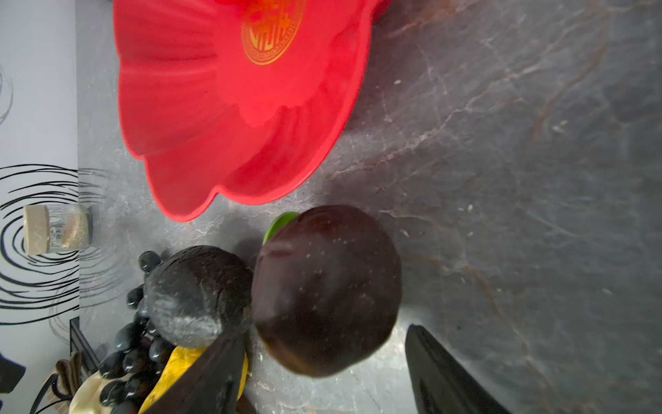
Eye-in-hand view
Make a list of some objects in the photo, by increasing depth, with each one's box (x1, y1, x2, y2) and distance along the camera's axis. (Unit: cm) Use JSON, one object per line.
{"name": "dark avocado", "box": [145, 246, 252, 349], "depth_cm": 13.0}
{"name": "red plastic bowl", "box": [114, 0, 391, 221], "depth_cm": 17.1}
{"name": "dark avocado", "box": [125, 372, 158, 402], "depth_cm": 18.9}
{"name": "dark avocado", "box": [123, 347, 152, 374], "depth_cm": 19.1}
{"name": "dark avocado", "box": [149, 337, 174, 365], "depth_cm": 19.6}
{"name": "dark avocado", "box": [114, 323, 142, 352], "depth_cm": 19.7}
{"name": "dark avocado", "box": [137, 297, 149, 318], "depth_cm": 19.8}
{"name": "dark avocado", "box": [138, 336, 152, 351], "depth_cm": 20.1}
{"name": "dark avocado", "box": [127, 285, 143, 310], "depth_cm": 21.4}
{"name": "dark avocado", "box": [138, 251, 161, 274], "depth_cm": 23.6}

